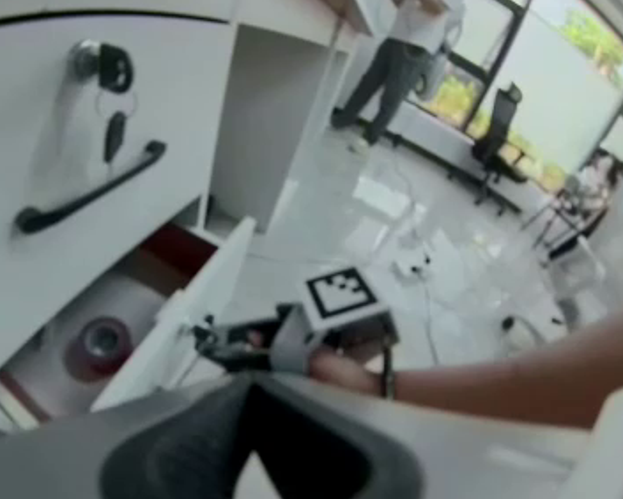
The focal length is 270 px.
[request] depth from camera for pixel [422, 151]
[mm] Roughly is fine. Return JSON.
[reply] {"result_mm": 2781}
[request] Distance to pixel [354, 174] exceeds distance to pixel [101, 206] by how much, in mm? Roughly is fine. Return JSON.
[reply] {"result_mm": 1551}
[request] From the camera, how far is the key at pixel [107, 73], in mm? Roughly is fine. Return JSON.
[reply] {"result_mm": 76}
[request] Are the camera and pixel [381, 314] separated by more than 400mm? Return JSON.
[reply] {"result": false}
[request] Check if pixel [98, 27] is closer to camera than pixel [331, 310]. Return JSON.
[reply] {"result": true}
[request] Tell me the distance between the camera and pixel [312, 292]. [mm] Roughly is fine. Return JSON.
[reply] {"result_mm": 231}
[request] If you measured straight from pixel [381, 314] to the key at pixel [107, 73] with a ruler, what would you get, in mm? Roughly is fine. Return JSON.
[reply] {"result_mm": 233}
[request] distance pixel [312, 292] and pixel [422, 151]
[mm] Roughly is fine. Return JSON.
[reply] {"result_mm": 3023}
